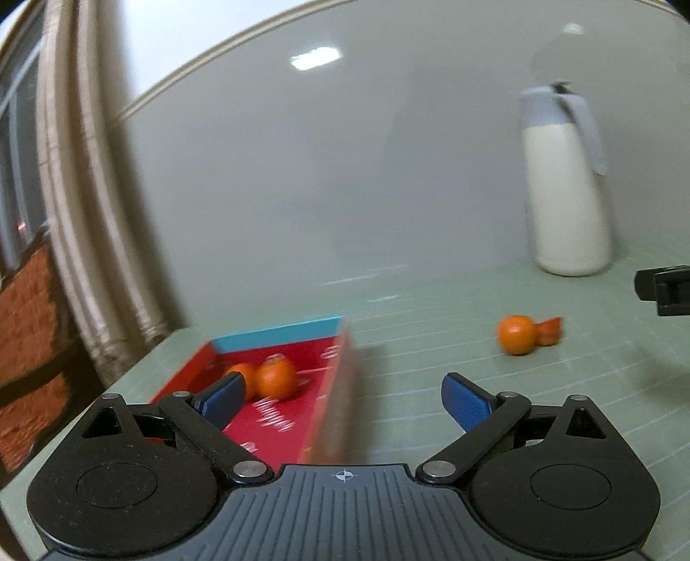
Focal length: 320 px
[request] What is the direct line distance between the curtain seen at column 82, row 194 and pixel column 414, row 117?
[reply] around 70.2 cm
[request] What distance separates pixel column 83, row 393 from pixel column 246, row 158?
[reply] around 70.4 cm
[request] What is the distance between pixel column 340, row 209 and pixel column 165, row 154, measured point to point?
[reply] around 40.6 cm
[request] In terms of distance from the camera, does pixel column 414, row 117 exceed pixel column 83, row 393? Write 1 for yes and 0 for no.
[reply] 0
